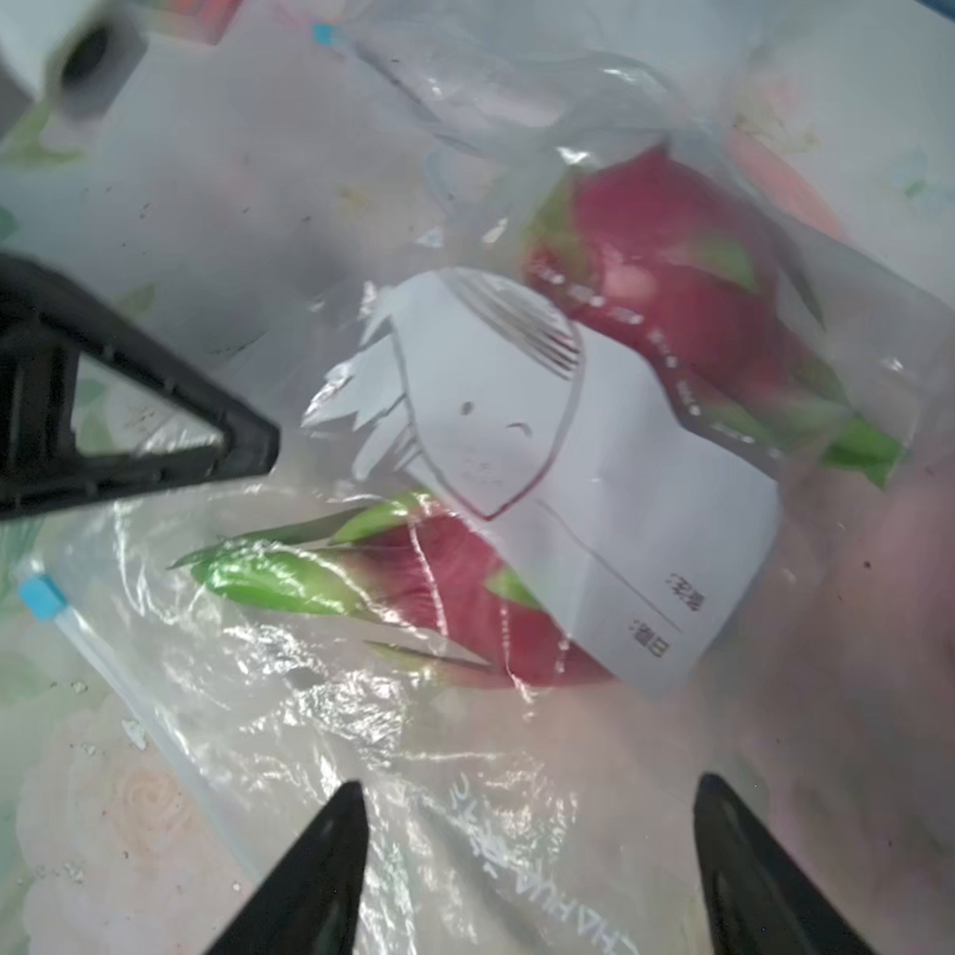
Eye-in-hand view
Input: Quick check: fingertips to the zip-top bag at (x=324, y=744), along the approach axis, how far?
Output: About 104 millimeters.
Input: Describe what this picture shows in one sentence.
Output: Clear plastic zip bags with blue sliders hold pinkish-red, green-tipped items that look like dragon fruit, along with a white card printed with a simple cartoon face, while black gripper parts show at the edges.
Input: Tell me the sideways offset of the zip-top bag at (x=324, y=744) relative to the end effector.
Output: Left by 86 millimeters.
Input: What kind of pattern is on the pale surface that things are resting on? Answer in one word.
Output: Floral
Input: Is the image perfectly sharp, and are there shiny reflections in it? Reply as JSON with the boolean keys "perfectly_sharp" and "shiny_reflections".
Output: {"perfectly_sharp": false, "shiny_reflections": true}
